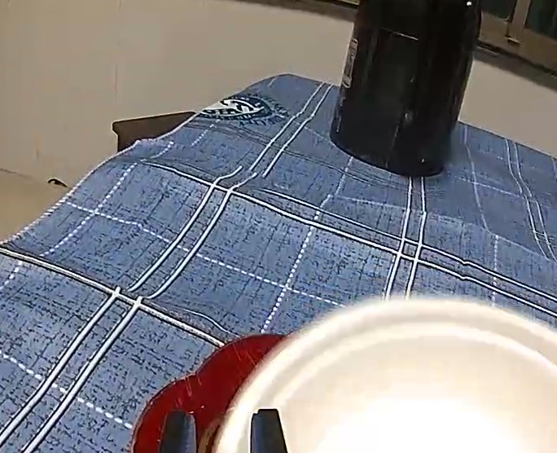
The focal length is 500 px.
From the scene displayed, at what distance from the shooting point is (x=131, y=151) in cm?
42.8

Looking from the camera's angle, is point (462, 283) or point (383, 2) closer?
point (462, 283)

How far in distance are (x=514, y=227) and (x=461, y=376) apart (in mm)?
376

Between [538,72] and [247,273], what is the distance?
1.281 meters

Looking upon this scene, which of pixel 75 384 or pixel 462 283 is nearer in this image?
pixel 75 384

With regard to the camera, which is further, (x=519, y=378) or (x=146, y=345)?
(x=146, y=345)

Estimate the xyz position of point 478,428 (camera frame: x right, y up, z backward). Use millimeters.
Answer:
(72, -68, -156)

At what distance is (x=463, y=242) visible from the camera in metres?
0.395

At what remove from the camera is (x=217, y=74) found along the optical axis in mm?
1518

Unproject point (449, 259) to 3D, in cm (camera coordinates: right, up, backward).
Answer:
(13.5, -2.3, -37.9)

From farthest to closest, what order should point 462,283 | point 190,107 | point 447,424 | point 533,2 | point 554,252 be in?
point 190,107 → point 533,2 → point 554,252 → point 462,283 → point 447,424

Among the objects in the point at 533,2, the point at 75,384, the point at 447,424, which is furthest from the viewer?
the point at 533,2

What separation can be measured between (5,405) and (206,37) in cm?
143.9

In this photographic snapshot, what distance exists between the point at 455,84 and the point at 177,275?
37.5 cm

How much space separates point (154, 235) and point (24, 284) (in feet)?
0.332

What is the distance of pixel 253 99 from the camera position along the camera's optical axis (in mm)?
629

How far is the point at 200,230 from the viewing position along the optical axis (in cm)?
36.0

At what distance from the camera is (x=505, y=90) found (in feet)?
4.267

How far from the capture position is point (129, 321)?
0.261 m

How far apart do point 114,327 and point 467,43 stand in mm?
447

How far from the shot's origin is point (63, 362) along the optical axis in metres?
0.231

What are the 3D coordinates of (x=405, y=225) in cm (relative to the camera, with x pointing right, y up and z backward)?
(10.4, 0.3, -40.2)

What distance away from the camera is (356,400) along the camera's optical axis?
154 millimetres
